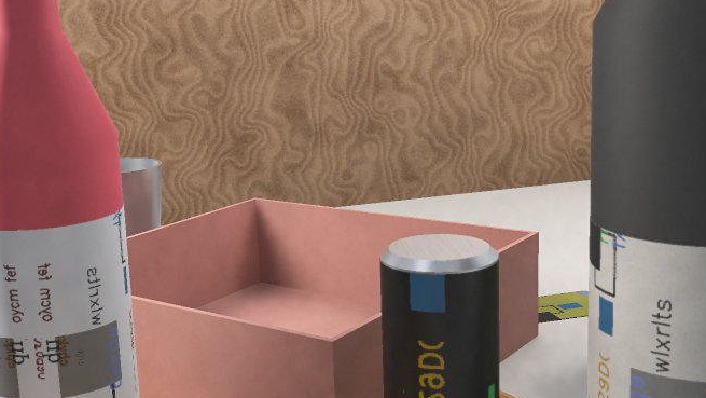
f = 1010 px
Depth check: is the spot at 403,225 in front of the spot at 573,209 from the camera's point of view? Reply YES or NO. YES
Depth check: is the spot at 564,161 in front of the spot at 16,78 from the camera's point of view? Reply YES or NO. NO
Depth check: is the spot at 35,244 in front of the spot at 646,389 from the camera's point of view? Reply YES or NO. NO
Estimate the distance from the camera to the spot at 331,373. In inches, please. Roughly 20.1 inches
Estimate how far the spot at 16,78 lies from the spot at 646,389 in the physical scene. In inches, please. Roughly 11.6 inches
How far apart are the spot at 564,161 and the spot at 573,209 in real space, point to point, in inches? Roughly 5.7 inches
